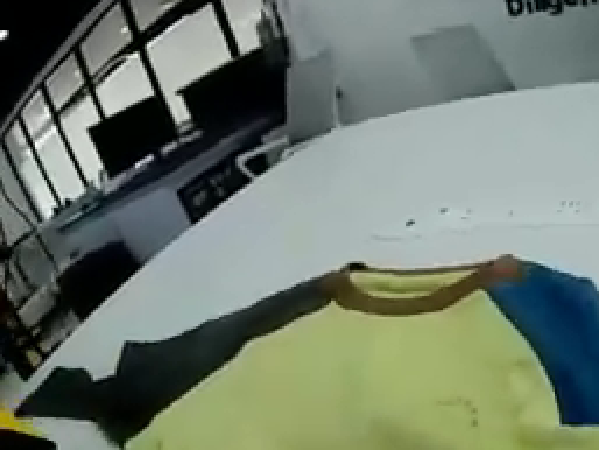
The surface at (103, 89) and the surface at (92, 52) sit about 1.4 ft from each other.
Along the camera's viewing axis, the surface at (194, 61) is 13.0 ft out.
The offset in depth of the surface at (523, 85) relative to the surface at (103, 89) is -7.8 ft.
